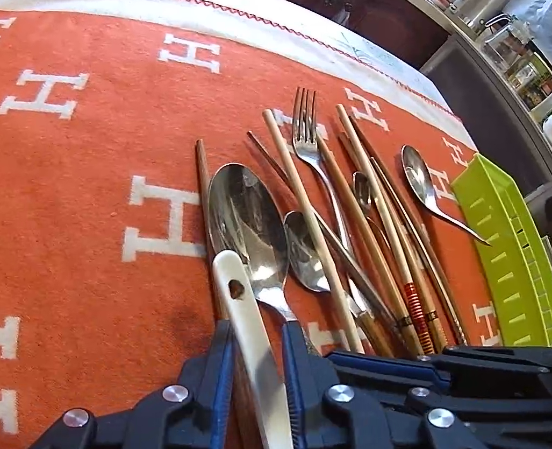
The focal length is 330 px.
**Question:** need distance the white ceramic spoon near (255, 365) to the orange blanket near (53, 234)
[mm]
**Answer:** 98 mm.

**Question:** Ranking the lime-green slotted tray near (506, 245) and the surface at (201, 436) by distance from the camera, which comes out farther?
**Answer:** The lime-green slotted tray near (506, 245).

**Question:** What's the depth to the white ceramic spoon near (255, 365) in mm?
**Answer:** 105 mm.

